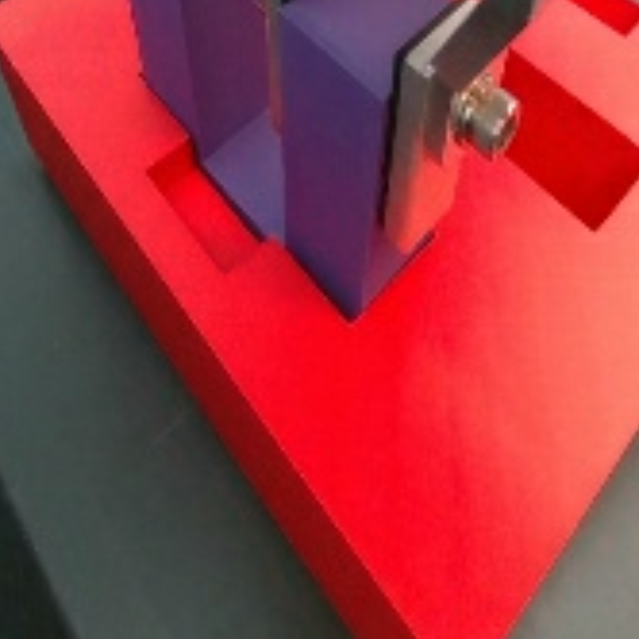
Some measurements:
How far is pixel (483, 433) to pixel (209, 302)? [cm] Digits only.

7.4

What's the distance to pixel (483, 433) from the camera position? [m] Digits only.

0.144

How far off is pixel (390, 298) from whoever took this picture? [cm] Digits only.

16.1

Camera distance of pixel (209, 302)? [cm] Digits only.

16.1

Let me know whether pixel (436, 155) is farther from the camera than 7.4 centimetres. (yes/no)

yes

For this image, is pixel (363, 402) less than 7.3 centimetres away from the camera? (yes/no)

no

